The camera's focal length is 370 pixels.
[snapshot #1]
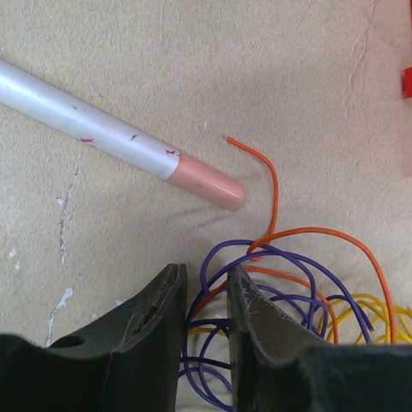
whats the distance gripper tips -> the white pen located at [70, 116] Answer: 7.6 cm
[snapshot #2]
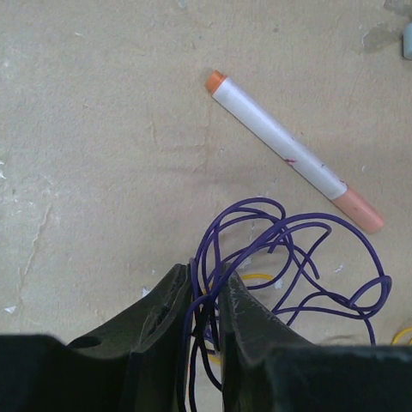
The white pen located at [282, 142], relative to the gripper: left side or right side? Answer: right
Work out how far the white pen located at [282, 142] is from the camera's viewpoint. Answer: 19.0 cm
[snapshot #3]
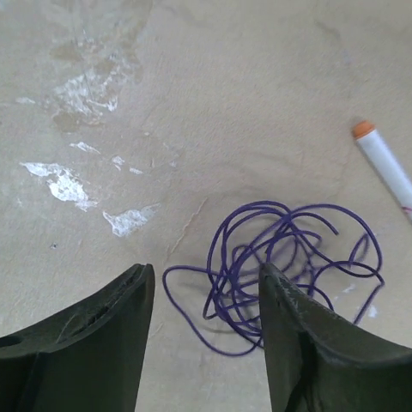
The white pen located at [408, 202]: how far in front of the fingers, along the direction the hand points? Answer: 7.1 cm
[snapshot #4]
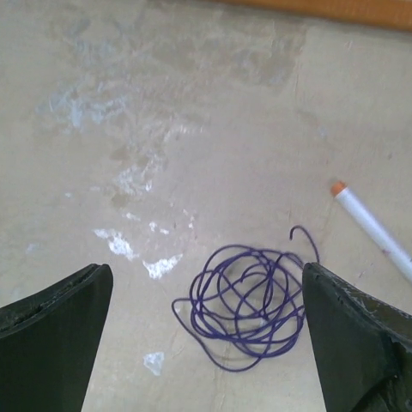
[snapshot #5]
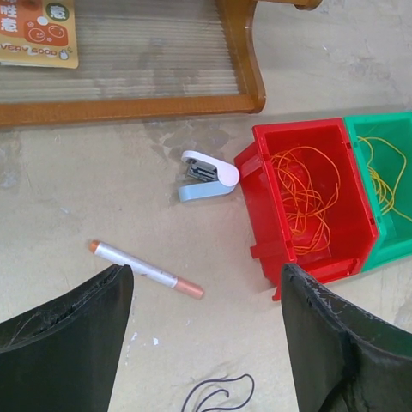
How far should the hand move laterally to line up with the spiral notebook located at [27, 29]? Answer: 18.4 cm to the left
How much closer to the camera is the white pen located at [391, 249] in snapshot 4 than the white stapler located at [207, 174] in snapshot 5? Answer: 14.7 cm
